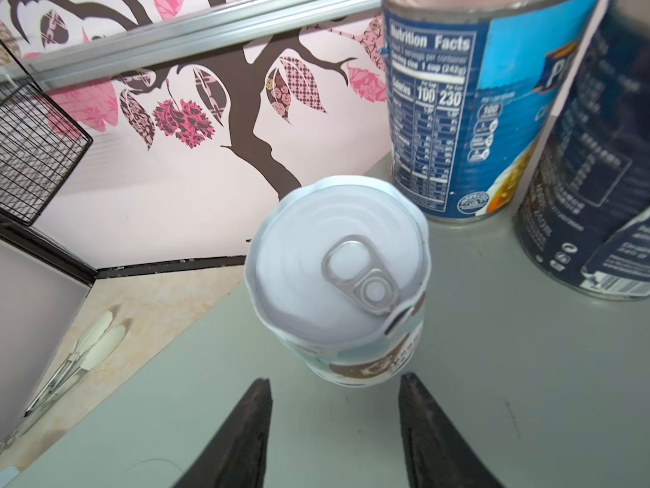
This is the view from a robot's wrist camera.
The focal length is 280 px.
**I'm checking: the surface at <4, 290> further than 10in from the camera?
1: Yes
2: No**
1: Yes

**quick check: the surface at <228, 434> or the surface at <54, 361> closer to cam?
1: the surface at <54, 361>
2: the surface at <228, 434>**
2: the surface at <228, 434>

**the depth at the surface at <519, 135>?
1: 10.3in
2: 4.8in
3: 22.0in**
2: 4.8in

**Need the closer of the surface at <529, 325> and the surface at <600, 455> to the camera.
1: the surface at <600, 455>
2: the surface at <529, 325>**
1: the surface at <600, 455>

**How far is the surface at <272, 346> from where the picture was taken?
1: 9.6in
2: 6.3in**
2: 6.3in

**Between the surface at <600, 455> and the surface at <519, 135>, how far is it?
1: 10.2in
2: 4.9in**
2: 4.9in

